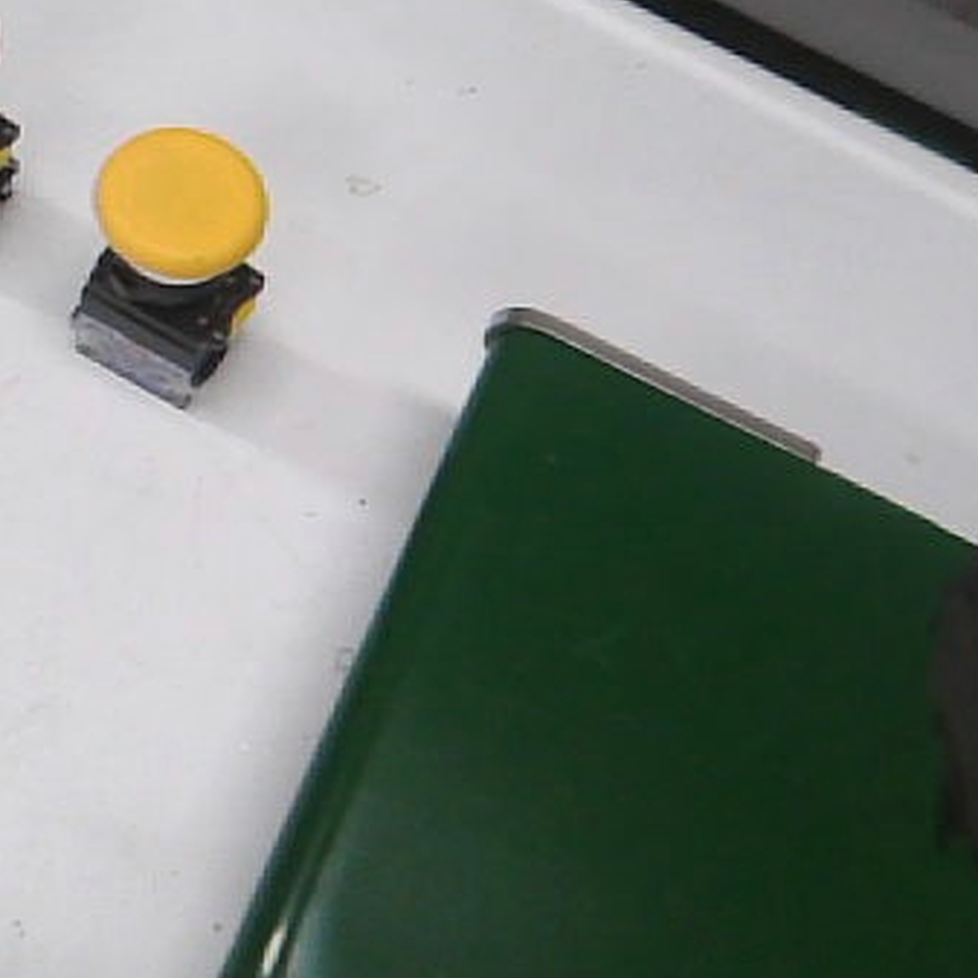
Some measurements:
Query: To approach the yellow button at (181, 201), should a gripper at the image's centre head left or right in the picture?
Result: left
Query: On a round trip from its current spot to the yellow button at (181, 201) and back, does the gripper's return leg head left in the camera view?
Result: no
